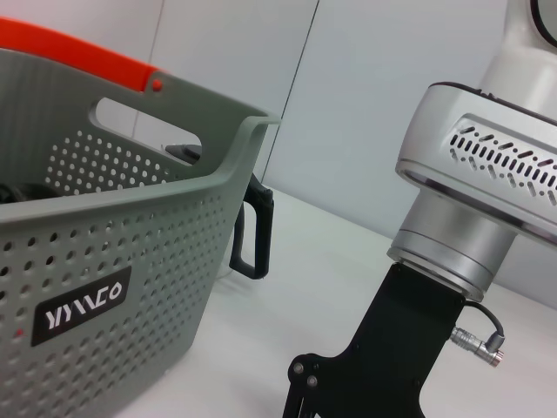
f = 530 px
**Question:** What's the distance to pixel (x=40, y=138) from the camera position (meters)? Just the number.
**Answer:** 0.466

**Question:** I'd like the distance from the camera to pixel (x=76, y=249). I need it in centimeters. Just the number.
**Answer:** 22.1

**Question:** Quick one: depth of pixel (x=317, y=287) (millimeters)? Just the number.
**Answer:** 619

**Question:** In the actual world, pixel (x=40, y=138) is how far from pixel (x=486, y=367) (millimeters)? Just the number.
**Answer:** 493

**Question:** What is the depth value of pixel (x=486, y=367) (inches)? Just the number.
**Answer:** 22.1

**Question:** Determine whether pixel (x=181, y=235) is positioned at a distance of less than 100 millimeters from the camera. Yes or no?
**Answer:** No

